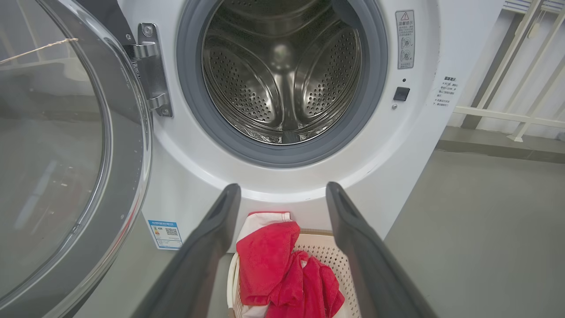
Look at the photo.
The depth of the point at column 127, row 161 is 9 in.
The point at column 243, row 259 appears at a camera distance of 17 in.
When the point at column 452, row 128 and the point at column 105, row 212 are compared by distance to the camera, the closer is the point at column 105, row 212.
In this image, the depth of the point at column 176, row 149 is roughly 16 in.
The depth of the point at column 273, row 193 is 19 in.
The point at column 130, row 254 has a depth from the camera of 22 in.
